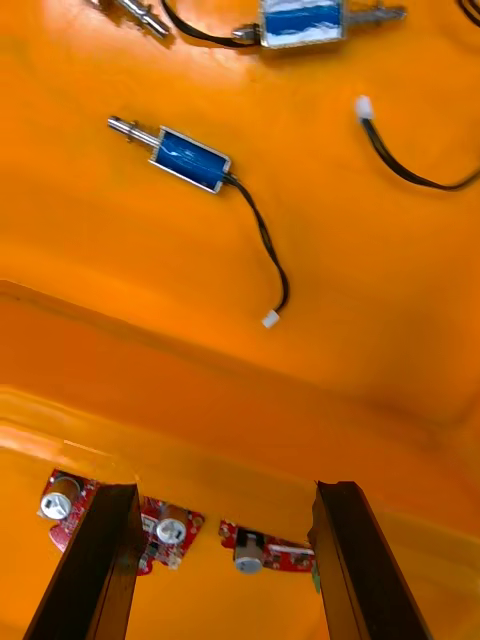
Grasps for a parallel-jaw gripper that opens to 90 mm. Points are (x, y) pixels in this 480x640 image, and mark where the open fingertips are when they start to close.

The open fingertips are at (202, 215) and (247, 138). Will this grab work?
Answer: Yes

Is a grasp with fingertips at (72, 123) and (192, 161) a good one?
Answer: No

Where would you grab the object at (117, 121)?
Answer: [[142, 199], [246, 121]]

